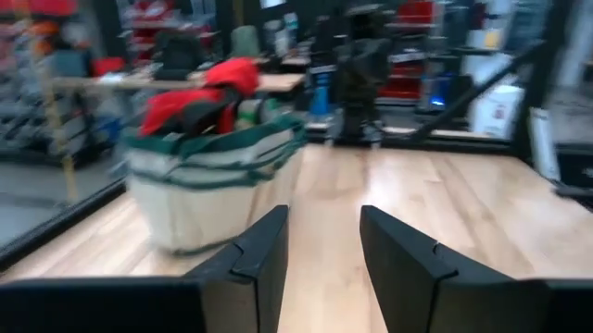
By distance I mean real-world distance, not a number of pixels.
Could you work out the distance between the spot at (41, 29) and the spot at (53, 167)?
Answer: 113 cm
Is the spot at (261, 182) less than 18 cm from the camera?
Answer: no
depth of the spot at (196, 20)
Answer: 434 cm
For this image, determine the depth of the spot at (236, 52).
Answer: 413 cm
